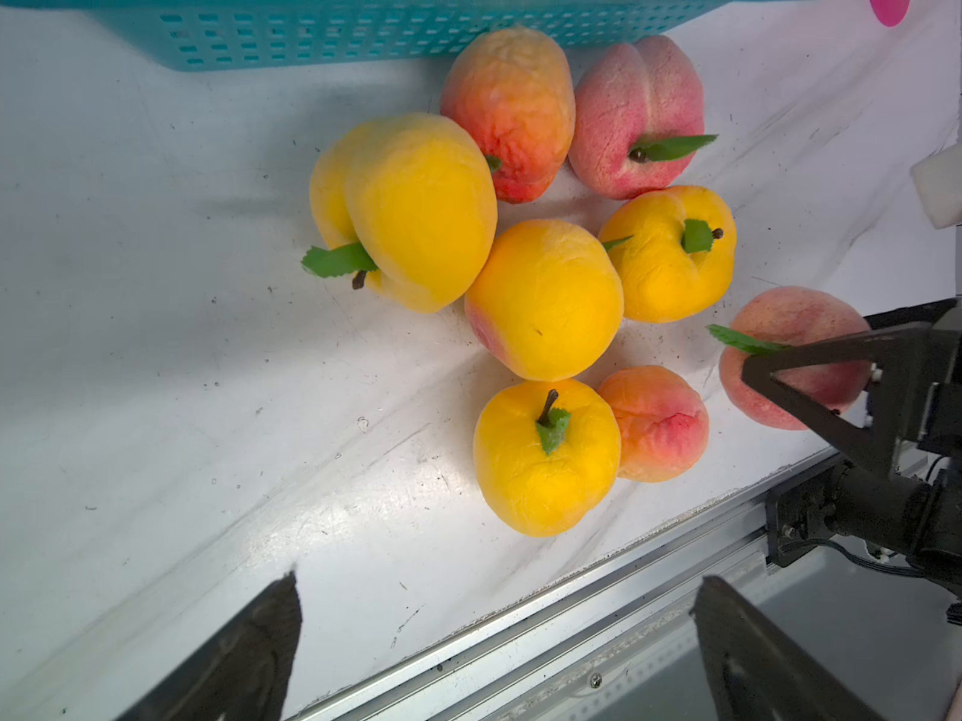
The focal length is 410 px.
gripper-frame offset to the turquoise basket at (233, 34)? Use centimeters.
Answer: Left: 10 cm, up: 12 cm, forward: 13 cm.
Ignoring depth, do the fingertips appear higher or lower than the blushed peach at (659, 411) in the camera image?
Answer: Lower.
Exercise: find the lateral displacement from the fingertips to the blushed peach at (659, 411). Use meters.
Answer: Right: 0.10 m.
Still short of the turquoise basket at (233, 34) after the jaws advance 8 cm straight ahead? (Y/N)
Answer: Y.
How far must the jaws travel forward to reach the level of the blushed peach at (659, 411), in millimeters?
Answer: 127 mm.
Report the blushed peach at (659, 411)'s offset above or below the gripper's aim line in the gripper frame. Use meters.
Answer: Down: 0.04 m.
